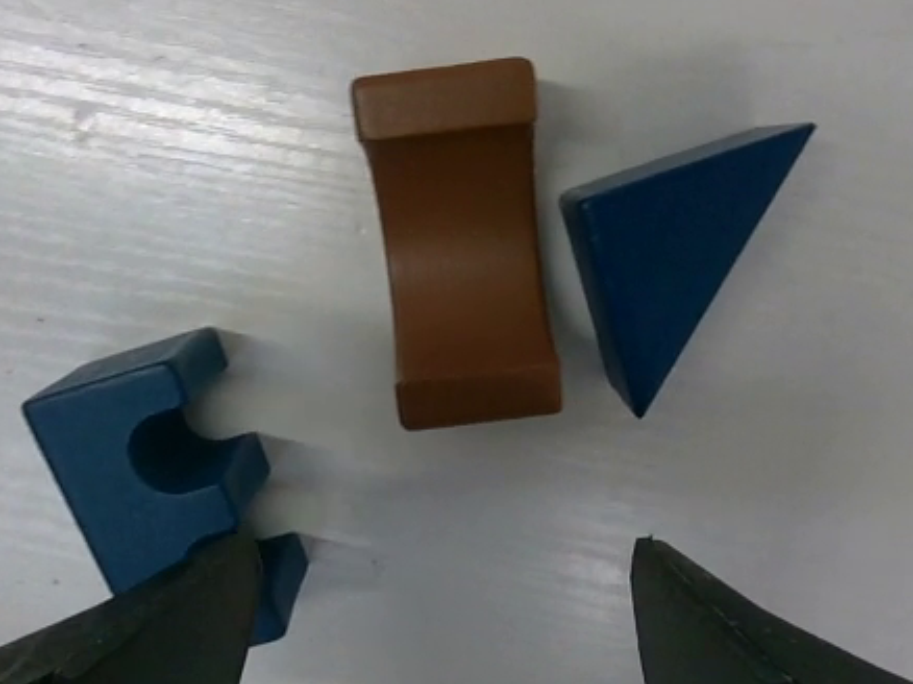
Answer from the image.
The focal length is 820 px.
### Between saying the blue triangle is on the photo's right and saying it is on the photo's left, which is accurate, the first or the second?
the first

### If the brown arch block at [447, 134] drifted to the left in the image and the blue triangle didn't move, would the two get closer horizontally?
no

